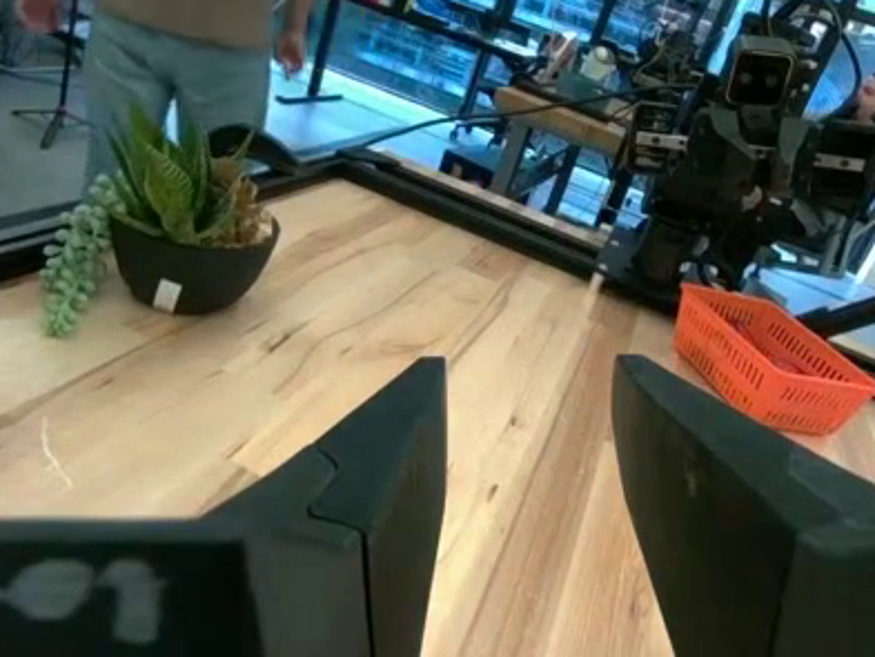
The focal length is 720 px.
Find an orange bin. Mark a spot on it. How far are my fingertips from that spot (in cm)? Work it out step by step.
Where the fingertips would meet: pixel (539, 390), depth ≈ 11.0 cm
Orange bin: pixel (775, 370), depth ≈ 53.0 cm
Ahead = object depth - fingertip depth = 53.0 - 11.0 = 42.0 cm
Right of the fingertips ≈ 21.4 cm
Down from the fingertips ≈ 6.0 cm
Straight-line distance = √(ahead² + right² + down²) = √(42.0² + 21.4² + 6.0²) = 47.5 cm
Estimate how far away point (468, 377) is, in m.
0.49
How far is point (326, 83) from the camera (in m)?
4.36
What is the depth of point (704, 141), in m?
0.56
